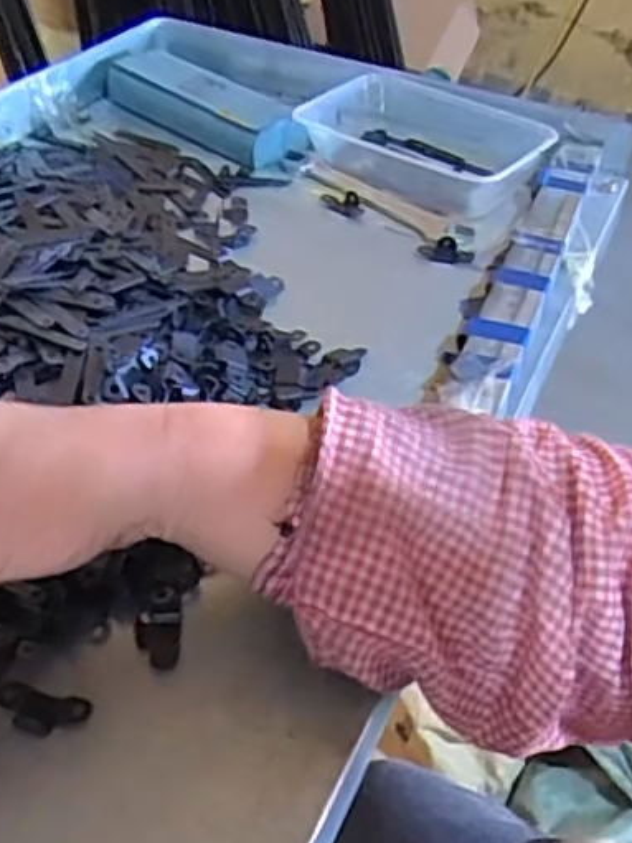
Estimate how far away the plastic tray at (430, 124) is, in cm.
65.2
